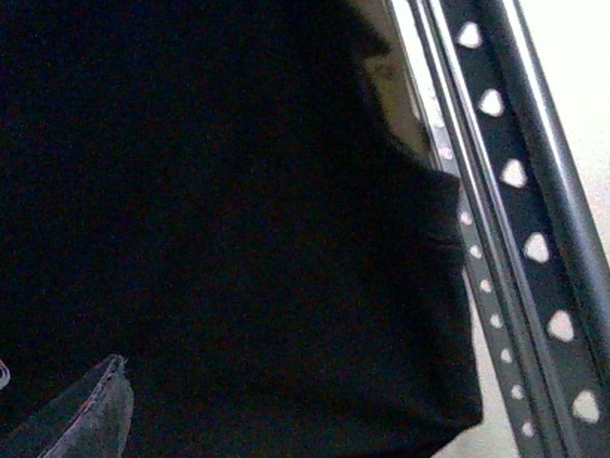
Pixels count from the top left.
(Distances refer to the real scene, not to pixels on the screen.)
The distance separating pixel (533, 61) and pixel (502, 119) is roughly 4.1 centimeters.
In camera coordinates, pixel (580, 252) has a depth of 36.7 centimeters.
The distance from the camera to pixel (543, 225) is 39.0 centimeters.
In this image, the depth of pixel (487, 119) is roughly 39.9 centimeters.
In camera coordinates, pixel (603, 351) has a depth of 36.2 centimeters.
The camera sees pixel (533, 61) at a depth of 37.9 centimeters.
